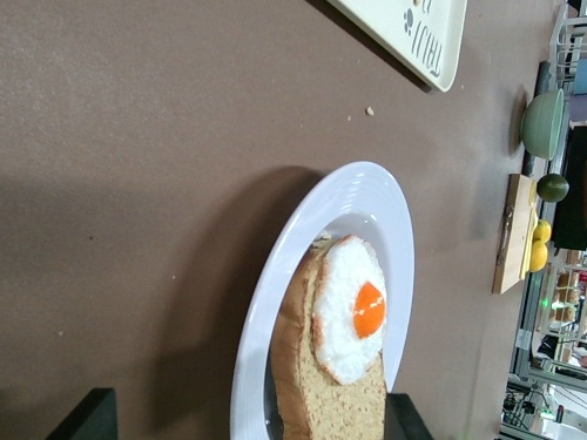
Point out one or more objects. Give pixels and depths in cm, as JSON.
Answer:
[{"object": "plate", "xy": [380, 201], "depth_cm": 29.9}]

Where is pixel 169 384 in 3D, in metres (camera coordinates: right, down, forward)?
(-0.058, 0.076, 0.206)

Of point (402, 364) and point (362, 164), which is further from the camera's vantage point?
point (402, 364)

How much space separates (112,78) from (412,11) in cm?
29.4

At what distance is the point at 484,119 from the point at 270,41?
49.3 centimetres

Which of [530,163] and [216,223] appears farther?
[530,163]

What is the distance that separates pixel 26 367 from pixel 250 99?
0.154 metres

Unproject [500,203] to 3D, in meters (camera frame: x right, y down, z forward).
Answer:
(0.379, -0.029, 0.845)

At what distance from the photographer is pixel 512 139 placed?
2.797 ft

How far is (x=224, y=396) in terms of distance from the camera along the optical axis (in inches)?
9.50

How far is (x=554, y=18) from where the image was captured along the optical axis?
1.078 m

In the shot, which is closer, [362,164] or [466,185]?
[362,164]

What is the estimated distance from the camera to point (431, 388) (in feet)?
2.005

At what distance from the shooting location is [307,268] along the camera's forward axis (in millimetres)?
253

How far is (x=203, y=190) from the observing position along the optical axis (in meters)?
0.211

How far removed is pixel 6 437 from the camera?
5.71 inches

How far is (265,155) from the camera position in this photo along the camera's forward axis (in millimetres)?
246

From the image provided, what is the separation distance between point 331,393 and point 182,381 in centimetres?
9.7
